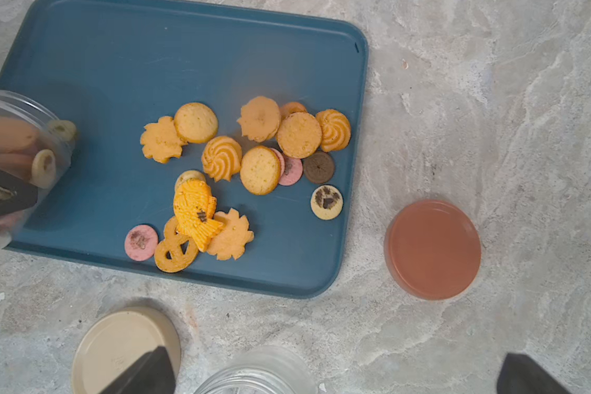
Operator: Moving the round tan lid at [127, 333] toward the jar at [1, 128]: up or down, as seen in the picture?
Robot: Up
Operator: The round tan lid stays where it is. Does the jar need to be moved left or right to reach it?
Robot: Right
Operator: If the robot picked up the jar, would it need to carry it left or right to reach the blue tray at [110, 58]?
Robot: Right
Operator: If someone slid the jar over to the blue tray at [110, 58], would it travel up or down in the frame?
Robot: Up
